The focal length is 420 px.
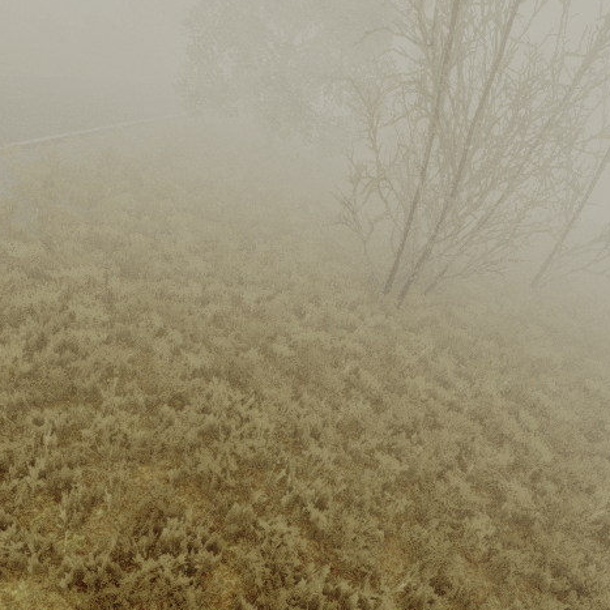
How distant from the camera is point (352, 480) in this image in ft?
19.0

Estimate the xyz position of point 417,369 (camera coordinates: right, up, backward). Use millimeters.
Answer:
(2215, -1280, -8230)

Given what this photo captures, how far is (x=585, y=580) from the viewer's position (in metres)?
5.40

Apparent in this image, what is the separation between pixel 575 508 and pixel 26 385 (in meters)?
7.74

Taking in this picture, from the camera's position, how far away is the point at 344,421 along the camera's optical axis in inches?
268

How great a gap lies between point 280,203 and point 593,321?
453 inches

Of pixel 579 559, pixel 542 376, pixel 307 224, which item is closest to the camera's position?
pixel 579 559

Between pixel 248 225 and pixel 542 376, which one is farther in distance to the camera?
pixel 248 225

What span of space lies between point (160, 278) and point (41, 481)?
5.39 m

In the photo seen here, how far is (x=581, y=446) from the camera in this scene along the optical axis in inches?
301

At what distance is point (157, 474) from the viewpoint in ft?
16.8

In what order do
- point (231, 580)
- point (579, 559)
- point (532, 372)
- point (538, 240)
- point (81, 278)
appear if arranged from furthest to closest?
point (538, 240), point (532, 372), point (81, 278), point (579, 559), point (231, 580)

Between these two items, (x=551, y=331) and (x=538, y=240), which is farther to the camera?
(x=538, y=240)

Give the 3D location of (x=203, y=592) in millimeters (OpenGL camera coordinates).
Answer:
(-955, -2695, -3772)

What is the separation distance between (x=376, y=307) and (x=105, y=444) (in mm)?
7141

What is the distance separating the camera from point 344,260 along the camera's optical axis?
12.1m

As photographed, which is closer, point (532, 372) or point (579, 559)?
point (579, 559)

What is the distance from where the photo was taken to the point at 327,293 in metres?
10.5

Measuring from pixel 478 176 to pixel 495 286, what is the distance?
4375 millimetres

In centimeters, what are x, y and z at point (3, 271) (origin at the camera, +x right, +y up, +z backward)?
(-499, 55, -688)

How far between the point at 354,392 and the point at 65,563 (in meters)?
4.92

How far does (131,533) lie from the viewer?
4307 mm

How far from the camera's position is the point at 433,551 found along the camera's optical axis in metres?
4.68
